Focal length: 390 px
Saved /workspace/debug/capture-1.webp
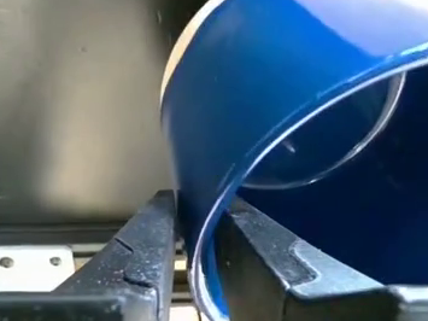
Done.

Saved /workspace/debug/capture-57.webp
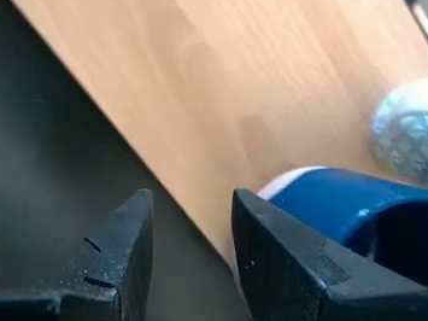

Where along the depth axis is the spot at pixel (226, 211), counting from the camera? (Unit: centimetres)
24.6 centimetres, roughly.
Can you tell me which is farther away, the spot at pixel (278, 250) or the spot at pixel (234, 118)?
That's the spot at pixel (234, 118).
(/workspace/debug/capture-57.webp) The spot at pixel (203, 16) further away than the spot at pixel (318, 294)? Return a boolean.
true
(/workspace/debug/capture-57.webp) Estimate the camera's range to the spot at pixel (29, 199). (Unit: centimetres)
About 25.0 centimetres from the camera.
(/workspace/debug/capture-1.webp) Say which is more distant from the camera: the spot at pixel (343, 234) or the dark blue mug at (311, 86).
I'd go with the spot at pixel (343, 234).
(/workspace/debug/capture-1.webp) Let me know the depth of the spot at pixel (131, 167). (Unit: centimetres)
The camera is 23.4 centimetres from the spot at pixel (131, 167).
